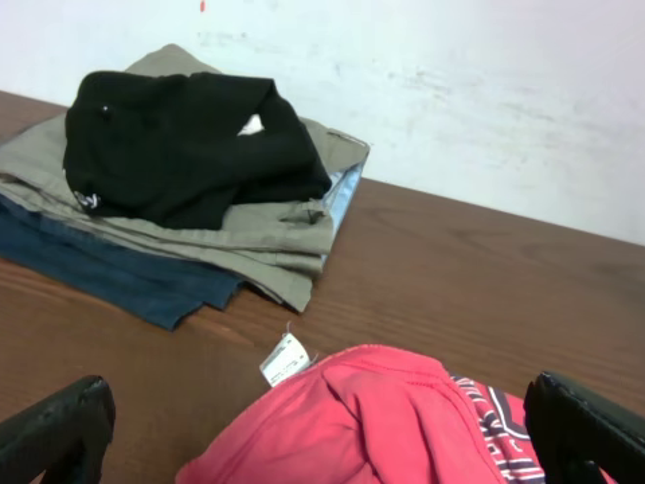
What's the depth of the spot at pixel (160, 215) in this frame?
Options: 4 inches | 7 inches | 13 inches
13 inches
Distance of the spot at pixel (253, 149) from the lens?
Options: 29 inches | 14 inches
14 inches
Is it the spot at pixel (190, 289) or the spot at pixel (391, 166) that's closer to the camera?
Options: the spot at pixel (190, 289) | the spot at pixel (391, 166)
the spot at pixel (190, 289)
What's the depth to the spot at pixel (239, 315)?
Options: 13 inches | 6 inches
13 inches
